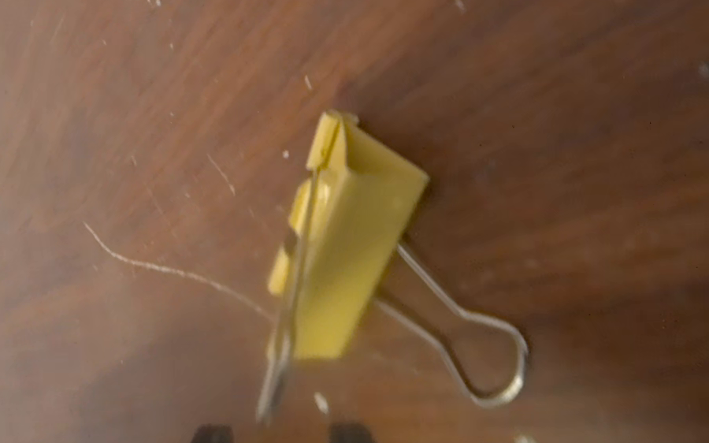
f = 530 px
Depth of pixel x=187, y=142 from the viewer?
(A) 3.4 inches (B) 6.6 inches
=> B
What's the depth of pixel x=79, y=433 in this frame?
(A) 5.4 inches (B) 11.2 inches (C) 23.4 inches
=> B
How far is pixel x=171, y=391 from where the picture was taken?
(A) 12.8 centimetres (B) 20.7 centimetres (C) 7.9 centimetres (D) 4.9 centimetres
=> B
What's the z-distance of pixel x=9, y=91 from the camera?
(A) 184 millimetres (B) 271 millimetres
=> B
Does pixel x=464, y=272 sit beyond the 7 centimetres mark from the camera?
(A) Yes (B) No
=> A
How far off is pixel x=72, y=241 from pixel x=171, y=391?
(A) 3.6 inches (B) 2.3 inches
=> A
